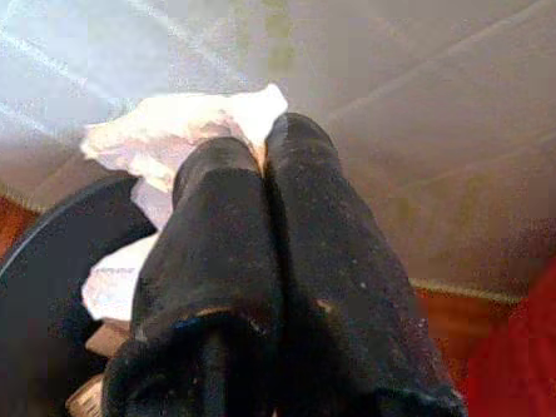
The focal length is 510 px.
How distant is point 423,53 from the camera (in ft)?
0.975

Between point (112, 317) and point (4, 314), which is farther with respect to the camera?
point (112, 317)

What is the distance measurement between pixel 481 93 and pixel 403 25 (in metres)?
0.071

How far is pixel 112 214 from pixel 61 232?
0.041m

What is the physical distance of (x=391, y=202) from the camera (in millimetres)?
454

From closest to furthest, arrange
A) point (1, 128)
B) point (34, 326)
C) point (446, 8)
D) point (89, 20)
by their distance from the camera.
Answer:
1. point (446, 8)
2. point (89, 20)
3. point (34, 326)
4. point (1, 128)

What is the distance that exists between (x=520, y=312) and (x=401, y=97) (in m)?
0.258

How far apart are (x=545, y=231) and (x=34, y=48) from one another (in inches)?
16.87

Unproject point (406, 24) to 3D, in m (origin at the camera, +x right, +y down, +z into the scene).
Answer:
(0.069, -0.099, 0.282)

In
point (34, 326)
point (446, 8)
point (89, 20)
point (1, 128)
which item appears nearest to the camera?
point (446, 8)

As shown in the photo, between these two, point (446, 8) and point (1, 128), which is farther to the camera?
point (1, 128)

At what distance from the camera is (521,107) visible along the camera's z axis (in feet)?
1.053

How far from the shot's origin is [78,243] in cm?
39.6

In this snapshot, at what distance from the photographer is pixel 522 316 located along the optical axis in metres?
0.460

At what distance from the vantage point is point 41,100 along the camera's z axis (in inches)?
16.57

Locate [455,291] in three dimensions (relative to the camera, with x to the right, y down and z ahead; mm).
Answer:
(207, 98, 603)

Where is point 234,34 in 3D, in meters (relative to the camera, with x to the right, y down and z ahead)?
(-0.027, -0.106, 0.313)

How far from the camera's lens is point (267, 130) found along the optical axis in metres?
0.097

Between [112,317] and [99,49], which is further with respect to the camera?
[112,317]

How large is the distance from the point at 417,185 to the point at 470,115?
0.096m

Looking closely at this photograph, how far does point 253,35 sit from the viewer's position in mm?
311

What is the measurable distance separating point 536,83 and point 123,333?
1.231 ft

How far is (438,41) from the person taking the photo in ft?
0.945
